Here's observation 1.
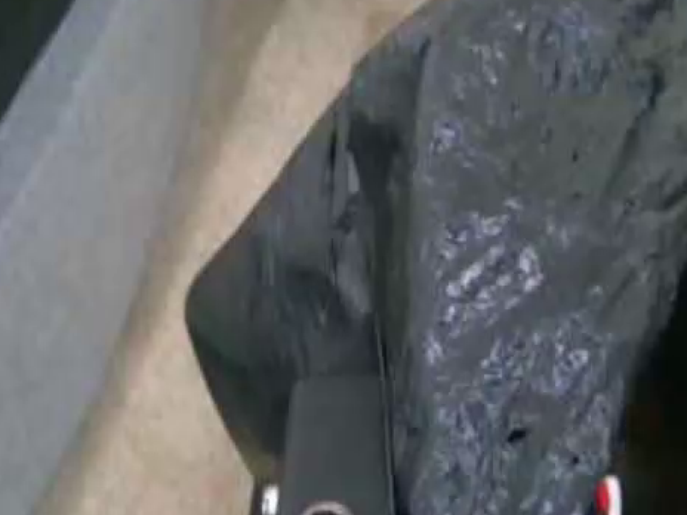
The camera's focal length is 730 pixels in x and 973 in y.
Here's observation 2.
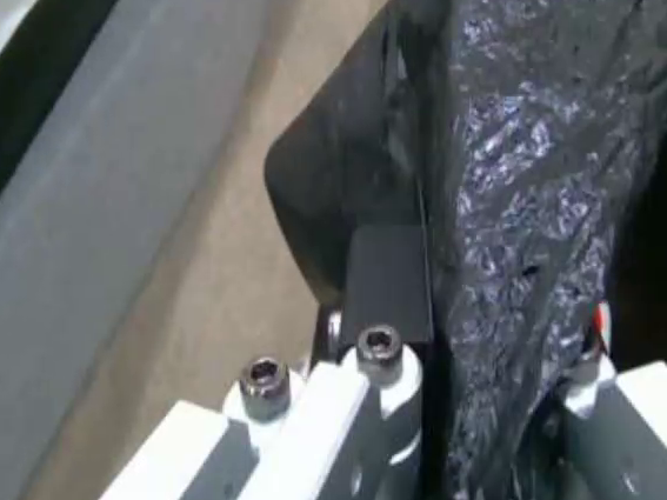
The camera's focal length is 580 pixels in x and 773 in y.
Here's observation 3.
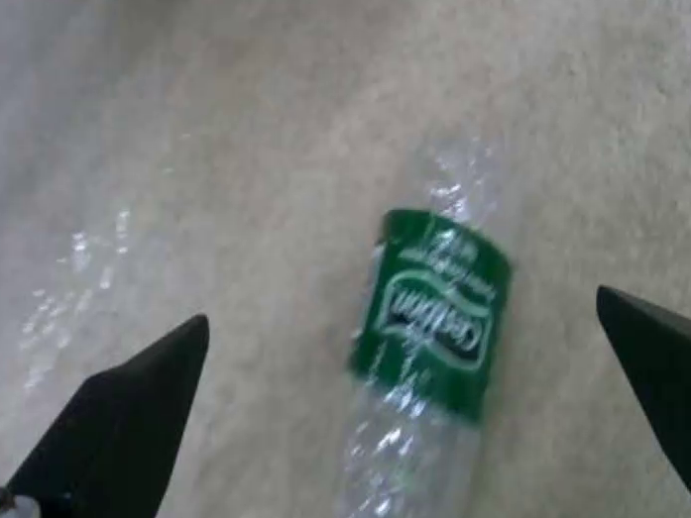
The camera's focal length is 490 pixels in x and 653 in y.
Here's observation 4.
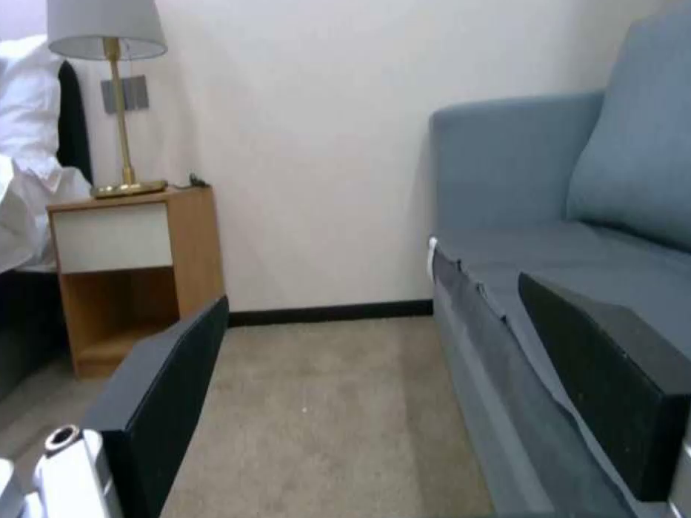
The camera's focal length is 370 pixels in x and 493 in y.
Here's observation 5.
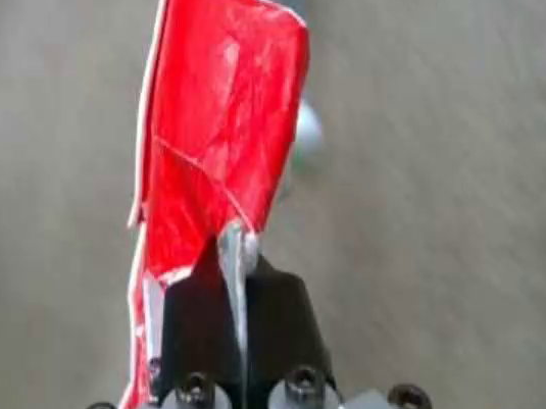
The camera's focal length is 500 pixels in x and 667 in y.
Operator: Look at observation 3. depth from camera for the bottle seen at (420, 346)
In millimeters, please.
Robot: 182
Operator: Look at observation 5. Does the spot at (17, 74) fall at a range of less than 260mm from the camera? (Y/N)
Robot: N
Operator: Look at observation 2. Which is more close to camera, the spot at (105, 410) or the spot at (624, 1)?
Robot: spot at (624, 1)
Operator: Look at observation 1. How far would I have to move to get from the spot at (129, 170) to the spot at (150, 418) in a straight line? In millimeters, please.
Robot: 164
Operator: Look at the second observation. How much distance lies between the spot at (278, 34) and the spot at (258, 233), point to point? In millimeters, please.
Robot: 244
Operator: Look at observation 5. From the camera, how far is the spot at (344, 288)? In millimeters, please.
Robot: 336
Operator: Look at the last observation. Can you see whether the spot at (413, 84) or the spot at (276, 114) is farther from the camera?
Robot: spot at (413, 84)
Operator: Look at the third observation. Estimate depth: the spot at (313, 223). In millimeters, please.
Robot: 277
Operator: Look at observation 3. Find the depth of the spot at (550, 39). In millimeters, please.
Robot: 269
